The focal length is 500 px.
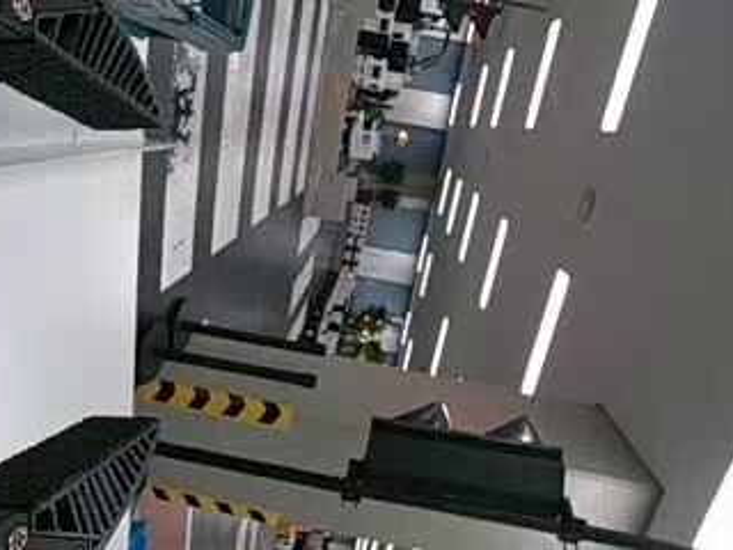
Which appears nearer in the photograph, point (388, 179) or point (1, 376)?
point (1, 376)

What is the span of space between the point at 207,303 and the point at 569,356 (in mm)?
2753

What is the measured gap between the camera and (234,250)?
380.6 centimetres

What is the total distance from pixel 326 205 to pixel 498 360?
306.9 cm

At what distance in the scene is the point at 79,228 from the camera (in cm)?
51.2

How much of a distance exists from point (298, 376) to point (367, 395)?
570 mm

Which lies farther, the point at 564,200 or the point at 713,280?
the point at 564,200

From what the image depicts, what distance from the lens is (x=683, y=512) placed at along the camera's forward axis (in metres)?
2.35

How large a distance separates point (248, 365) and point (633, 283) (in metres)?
2.40

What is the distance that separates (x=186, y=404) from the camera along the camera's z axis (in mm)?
2560

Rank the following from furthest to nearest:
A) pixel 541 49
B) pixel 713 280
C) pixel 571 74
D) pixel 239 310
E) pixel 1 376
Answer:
pixel 541 49 → pixel 571 74 → pixel 239 310 → pixel 713 280 → pixel 1 376

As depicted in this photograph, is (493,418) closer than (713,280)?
No

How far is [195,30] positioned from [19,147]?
0.609ft

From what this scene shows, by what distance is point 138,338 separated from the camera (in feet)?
7.97

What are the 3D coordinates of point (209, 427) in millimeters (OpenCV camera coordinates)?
(-831, 807, 2592)

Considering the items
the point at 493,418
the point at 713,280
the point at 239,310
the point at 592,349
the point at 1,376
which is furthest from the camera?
the point at 239,310

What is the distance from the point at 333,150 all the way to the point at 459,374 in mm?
3760

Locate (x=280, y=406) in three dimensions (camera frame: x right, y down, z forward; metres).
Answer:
(-0.453, 0.691, 2.588)

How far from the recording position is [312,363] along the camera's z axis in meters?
3.25

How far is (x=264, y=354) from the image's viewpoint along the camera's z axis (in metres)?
3.26

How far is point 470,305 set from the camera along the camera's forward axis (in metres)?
7.54

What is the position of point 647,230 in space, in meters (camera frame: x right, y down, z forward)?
(1.734, -0.276, 3.125)

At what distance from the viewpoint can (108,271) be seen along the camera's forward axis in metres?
0.59
